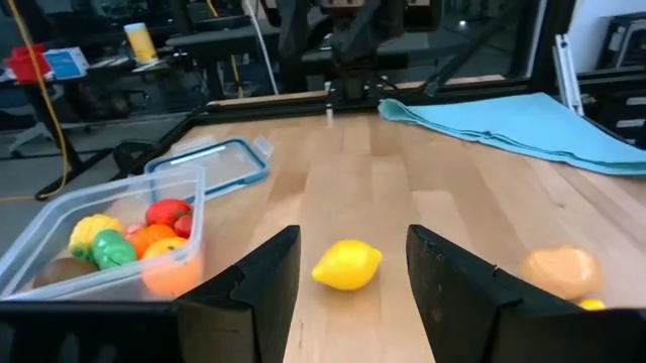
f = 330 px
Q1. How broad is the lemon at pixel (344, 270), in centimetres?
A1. Something like 4.6 cm.

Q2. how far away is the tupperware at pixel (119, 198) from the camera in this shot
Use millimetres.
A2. Somewhere near 395 mm.

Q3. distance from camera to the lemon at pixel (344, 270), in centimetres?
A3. Estimated at 27.6 cm.

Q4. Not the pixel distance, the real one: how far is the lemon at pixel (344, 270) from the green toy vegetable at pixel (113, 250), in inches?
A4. ~8.3 in

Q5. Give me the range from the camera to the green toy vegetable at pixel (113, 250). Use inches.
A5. Somewhere near 11.7 in.

